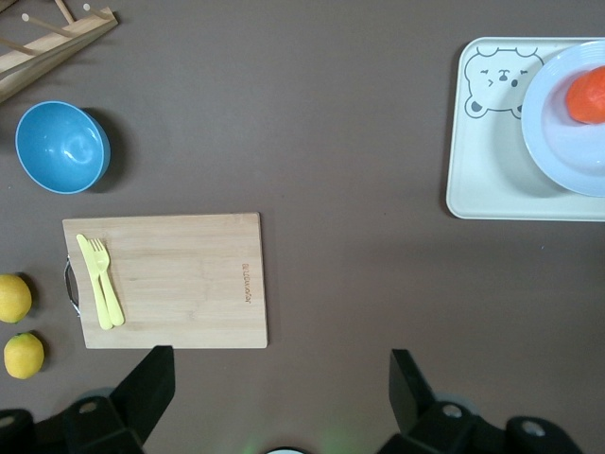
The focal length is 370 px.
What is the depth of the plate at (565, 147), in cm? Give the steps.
True span ≈ 19.7 cm
Edge pixels: (562, 51), (562, 186)
Span in pixels = 186 - 51 = 135 px
Depth = focal length * true span / span in pixels = 370 * 19.7 / 135 = 54.0 cm
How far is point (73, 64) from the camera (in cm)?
56.4
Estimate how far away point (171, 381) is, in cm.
14.9
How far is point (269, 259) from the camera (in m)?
0.61
